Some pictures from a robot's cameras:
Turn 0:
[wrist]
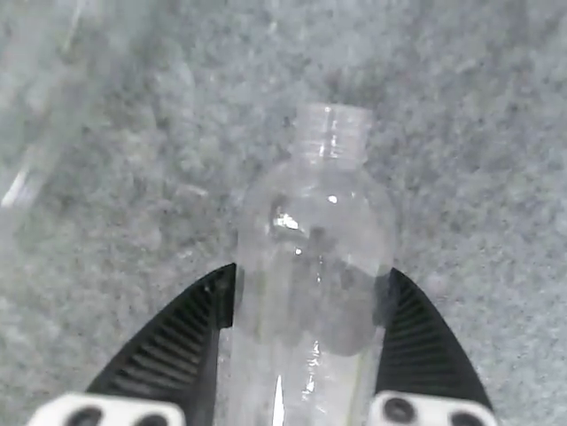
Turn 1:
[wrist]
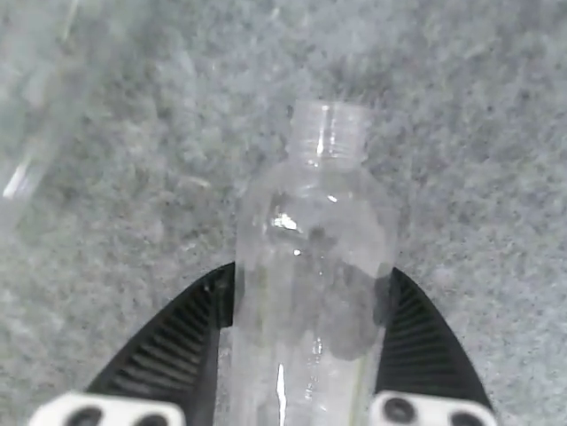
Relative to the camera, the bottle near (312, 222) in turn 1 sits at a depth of one hundred seventeen millimetres.
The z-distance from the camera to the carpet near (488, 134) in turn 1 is one hundred twenty millimetres.
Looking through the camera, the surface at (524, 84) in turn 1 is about one hundred sixteen millimetres away.
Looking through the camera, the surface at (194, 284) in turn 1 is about one hundred fifteen millimetres away.
